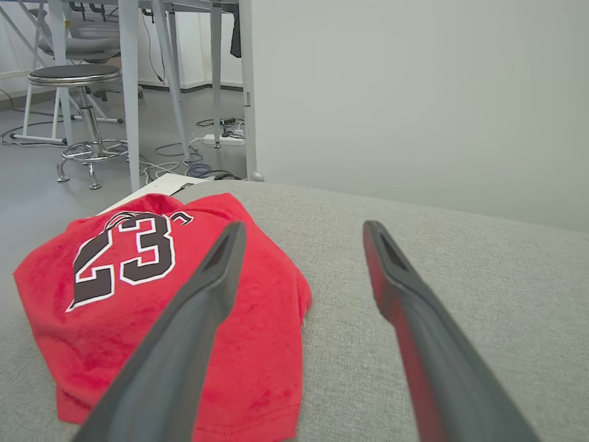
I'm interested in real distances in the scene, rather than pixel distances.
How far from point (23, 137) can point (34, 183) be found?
0.681 m

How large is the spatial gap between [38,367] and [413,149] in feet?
2.235

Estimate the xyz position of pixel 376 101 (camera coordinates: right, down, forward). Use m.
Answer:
(0.172, -0.253, 0.622)

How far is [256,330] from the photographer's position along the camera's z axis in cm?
23.7

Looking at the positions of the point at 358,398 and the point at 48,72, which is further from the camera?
the point at 48,72

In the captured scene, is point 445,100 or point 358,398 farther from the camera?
point 445,100

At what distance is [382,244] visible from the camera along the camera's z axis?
0.092 m

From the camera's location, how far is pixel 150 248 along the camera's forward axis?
0.835 ft

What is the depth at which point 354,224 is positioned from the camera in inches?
15.74

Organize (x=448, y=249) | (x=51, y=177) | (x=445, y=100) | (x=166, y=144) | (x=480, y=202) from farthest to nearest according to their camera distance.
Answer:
(x=166, y=144), (x=51, y=177), (x=480, y=202), (x=445, y=100), (x=448, y=249)

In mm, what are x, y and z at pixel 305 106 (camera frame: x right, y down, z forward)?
(26, -265, 679)

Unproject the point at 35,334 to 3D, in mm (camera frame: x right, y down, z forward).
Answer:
(-193, 85, 216)

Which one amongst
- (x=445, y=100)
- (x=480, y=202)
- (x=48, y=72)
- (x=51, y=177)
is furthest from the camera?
(x=51, y=177)

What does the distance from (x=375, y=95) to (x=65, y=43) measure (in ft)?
5.077

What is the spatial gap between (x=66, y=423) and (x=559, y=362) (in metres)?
0.377

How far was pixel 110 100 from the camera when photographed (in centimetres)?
240.3

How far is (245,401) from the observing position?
8.09 inches

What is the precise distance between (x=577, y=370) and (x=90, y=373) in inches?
14.68

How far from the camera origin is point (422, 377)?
0.202 feet

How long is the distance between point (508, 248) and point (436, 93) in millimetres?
352

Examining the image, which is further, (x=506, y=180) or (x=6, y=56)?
(x=6, y=56)

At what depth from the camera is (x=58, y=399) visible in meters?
0.204

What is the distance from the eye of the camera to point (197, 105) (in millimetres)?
2513
